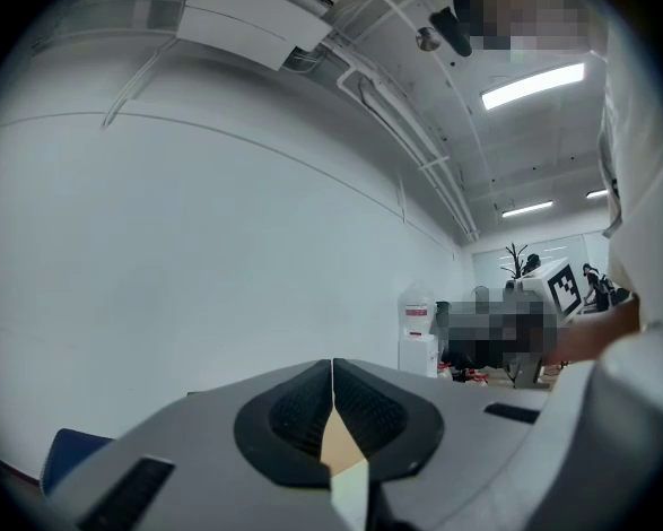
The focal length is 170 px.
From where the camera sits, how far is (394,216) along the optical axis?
181.0 cm

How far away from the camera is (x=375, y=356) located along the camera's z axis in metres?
1.244

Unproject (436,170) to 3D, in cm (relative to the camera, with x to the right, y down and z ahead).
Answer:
(140.3, -128.8, 192.0)

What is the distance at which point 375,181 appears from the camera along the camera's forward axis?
1.689m

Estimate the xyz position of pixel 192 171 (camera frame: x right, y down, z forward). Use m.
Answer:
(-0.681, -0.474, 0.640)

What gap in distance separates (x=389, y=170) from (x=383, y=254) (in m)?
1.229

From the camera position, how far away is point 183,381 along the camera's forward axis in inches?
19.01

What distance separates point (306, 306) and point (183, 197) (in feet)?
2.754

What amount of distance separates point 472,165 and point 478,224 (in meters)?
1.765

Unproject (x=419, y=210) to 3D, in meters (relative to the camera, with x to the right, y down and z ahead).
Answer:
(1.351, -0.849, 2.402)

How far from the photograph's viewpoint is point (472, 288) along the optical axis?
381.1cm

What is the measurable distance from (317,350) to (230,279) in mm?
619

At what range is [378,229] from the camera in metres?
1.547

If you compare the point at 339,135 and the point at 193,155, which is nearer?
the point at 193,155

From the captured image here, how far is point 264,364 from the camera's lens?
2.381ft

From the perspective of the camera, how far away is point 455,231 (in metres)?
4.109

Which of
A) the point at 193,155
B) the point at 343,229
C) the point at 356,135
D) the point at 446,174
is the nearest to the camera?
the point at 193,155

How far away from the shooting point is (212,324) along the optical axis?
24.47 inches

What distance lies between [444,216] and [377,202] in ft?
9.556

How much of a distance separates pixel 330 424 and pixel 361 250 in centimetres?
113.1

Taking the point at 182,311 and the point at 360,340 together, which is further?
the point at 360,340

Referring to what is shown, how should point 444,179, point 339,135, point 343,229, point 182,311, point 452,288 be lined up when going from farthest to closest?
point 452,288
point 444,179
point 339,135
point 343,229
point 182,311

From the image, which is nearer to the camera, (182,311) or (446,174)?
(182,311)
